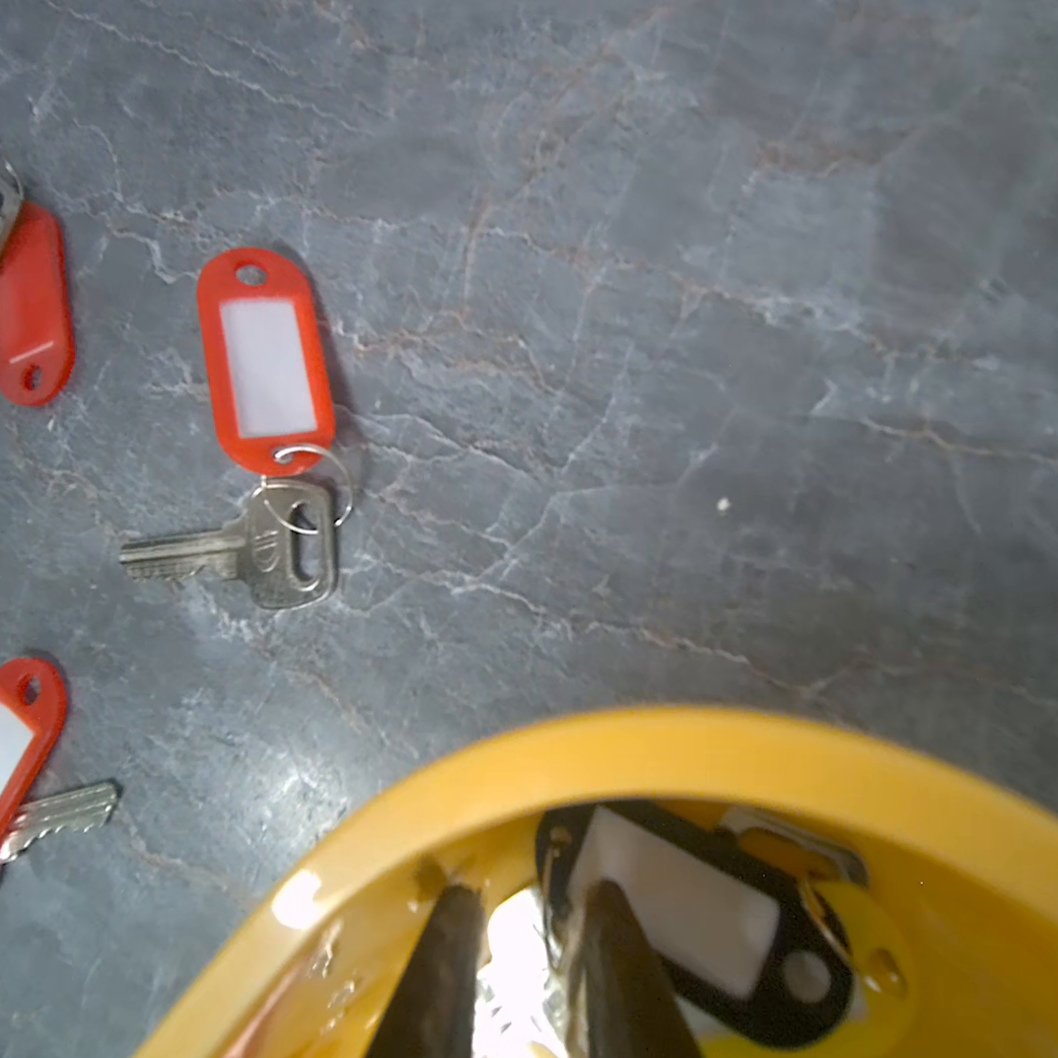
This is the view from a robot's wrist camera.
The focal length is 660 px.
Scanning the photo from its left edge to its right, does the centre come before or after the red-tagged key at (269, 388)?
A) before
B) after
B
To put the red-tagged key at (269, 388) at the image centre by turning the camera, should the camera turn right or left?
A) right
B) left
B
